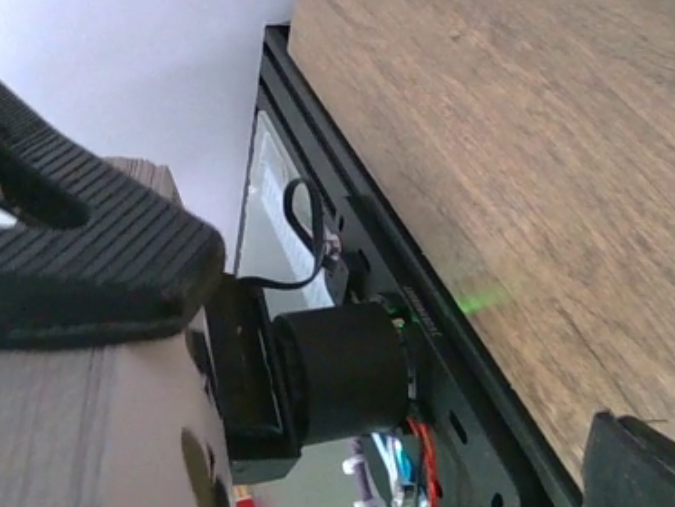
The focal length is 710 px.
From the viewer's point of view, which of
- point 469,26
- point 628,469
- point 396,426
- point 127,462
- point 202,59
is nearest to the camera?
point 127,462

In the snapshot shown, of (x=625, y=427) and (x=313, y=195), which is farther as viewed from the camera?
(x=313, y=195)

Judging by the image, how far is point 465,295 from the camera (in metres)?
0.31

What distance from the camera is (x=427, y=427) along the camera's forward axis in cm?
33.1

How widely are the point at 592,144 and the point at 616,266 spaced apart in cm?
4.0

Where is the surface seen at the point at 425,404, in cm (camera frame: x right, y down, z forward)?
(4.0, 6.8, 33.0)

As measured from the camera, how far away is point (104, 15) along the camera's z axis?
0.49 metres

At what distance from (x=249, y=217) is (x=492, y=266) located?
1.220ft

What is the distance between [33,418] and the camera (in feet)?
0.20

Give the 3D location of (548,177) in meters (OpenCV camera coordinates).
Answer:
(0.075, -0.027, 0.253)

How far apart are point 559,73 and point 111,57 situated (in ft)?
1.25

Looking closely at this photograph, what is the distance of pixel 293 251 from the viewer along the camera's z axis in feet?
1.72

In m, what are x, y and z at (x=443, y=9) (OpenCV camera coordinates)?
(0.046, -0.106, 0.304)

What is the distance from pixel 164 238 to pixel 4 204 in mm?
30

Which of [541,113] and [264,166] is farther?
[264,166]

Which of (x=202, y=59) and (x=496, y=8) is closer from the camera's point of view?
(x=496, y=8)

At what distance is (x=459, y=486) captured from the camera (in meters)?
0.31

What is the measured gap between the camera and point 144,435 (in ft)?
0.21

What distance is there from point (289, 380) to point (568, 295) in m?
0.13

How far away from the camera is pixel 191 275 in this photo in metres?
0.07

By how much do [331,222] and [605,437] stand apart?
13.65 inches

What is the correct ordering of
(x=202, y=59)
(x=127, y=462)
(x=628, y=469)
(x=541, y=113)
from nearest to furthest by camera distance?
(x=127, y=462)
(x=628, y=469)
(x=541, y=113)
(x=202, y=59)

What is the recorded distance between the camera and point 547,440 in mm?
270
